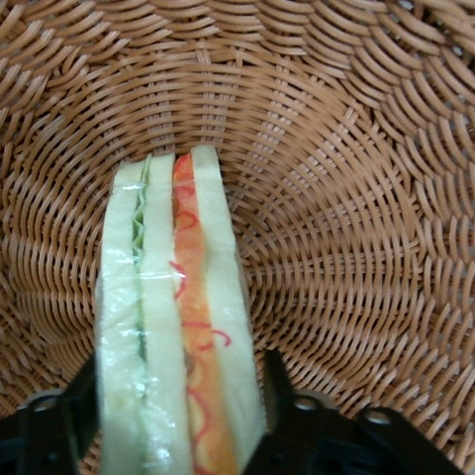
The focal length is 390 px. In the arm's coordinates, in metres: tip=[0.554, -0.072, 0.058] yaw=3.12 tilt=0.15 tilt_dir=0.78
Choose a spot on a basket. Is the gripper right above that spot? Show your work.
Basket: pixel (368, 124)
Going straight down, the gripper lands at: (189, 365)
Offset right in the picture ≈ 0.077 m
Offset up in the picture ≈ 0.099 m
Picture right, in the arm's axes = (cos(yaw), sin(yaw)) = (cos(3.12), sin(3.12)) = (-1.000, 0.022)
Picture up, in the arm's axes = (-sin(yaw), cos(yaw)) = (-0.022, -1.000)
Move = offset right × picture right + offset up × picture up = 0.077 × (-1.000, 0.022) + 0.099 × (-0.022, -1.000) = (-0.079, -0.097) m
New position = tip + move = (0.554, -0.072) + (-0.079, -0.097) = (0.475, -0.169) m
Length of the move = √((-0.079)² + (-0.097)²) = 0.125 m
Lined up (within 0.02 m)? 0.125 ≥ 0.02, so no
